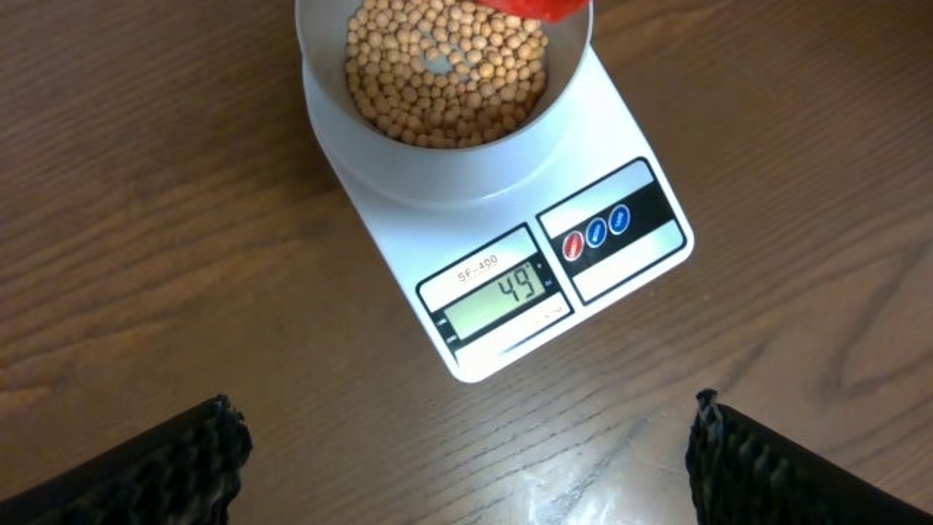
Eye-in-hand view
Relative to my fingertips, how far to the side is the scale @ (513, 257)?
Right by 24mm.

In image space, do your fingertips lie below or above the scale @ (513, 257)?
Below.

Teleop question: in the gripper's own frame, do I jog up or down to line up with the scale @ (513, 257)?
Down.

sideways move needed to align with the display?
Right by 25mm.

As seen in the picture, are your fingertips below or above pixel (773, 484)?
Above.

